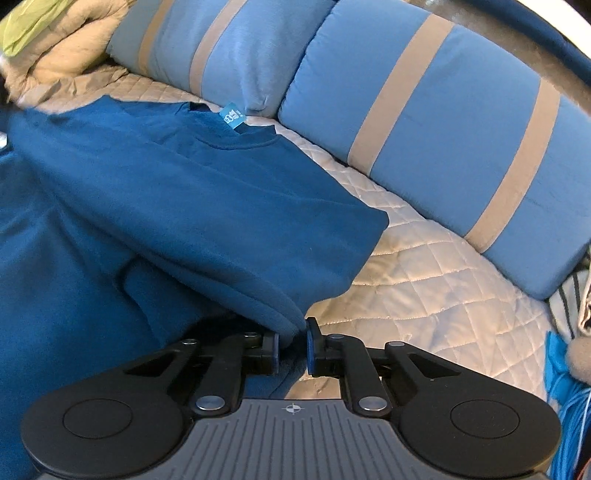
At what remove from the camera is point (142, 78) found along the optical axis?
511 mm

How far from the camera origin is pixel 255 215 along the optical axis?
8.52 inches

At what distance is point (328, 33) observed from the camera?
0.347m

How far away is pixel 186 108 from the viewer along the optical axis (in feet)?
1.240

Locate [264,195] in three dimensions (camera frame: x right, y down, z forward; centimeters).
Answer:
(-2.6, -5.6, 24.1)

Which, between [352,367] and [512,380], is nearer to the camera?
[352,367]

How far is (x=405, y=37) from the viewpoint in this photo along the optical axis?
29.4 cm

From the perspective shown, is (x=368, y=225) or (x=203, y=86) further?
(x=203, y=86)

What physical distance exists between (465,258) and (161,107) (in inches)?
20.21

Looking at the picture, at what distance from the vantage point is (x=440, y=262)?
0.294 metres

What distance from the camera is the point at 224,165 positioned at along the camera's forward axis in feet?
0.997

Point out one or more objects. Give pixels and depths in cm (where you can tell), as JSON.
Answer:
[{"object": "beige blanket", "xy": [63, 59]}, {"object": "quilted cover", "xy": [425, 295], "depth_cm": 26.1}, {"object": "sweatshirt", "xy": [177, 207]}]

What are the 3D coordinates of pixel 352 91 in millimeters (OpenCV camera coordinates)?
(89, -252, 358)

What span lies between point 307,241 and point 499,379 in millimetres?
244

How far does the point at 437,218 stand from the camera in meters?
0.365

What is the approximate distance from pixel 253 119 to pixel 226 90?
0.285 ft

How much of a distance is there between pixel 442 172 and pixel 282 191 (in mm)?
228
